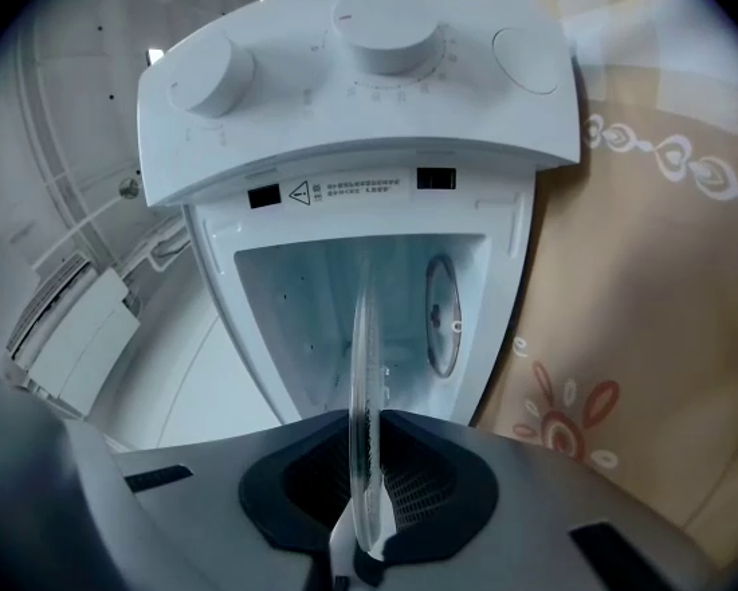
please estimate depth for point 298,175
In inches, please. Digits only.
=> 4
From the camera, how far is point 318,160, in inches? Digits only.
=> 4
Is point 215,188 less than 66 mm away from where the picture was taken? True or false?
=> false
